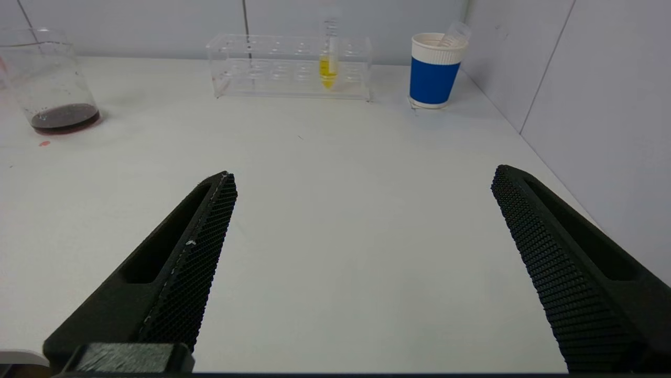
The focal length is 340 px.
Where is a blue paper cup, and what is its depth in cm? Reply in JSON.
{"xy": [436, 59], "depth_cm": 45.6}
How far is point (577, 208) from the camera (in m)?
0.34
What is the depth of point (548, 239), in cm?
9.2
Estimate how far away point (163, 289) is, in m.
0.08
